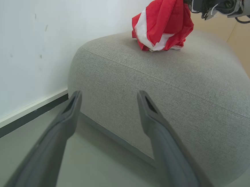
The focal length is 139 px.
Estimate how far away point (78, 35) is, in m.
0.578
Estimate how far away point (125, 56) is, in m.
0.380
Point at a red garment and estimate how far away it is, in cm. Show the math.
Pixel: (162, 24)
Opposite edges: (154, 0), (168, 49)
Apparent size = sqrt((168 - 154)**2 + (49 - 0)**2) = 51 px
Real size ~ 12.7 cm
Distance = focal length * real size / apparent size = 139 * 12.7 / 51 = 34.6 cm
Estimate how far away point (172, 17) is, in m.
0.319
